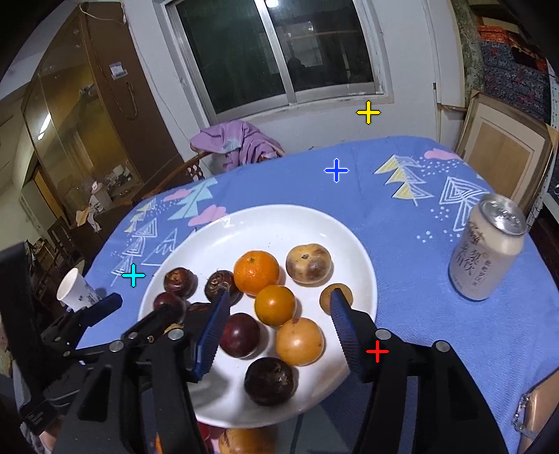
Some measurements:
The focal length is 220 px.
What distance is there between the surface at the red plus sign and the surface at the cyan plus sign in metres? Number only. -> 0.398
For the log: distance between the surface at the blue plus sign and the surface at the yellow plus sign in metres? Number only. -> 0.932
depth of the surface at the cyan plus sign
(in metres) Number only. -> 0.322
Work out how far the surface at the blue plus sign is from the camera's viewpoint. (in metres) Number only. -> 0.364
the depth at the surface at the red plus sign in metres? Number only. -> 0.067
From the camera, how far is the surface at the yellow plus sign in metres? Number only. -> 0.981
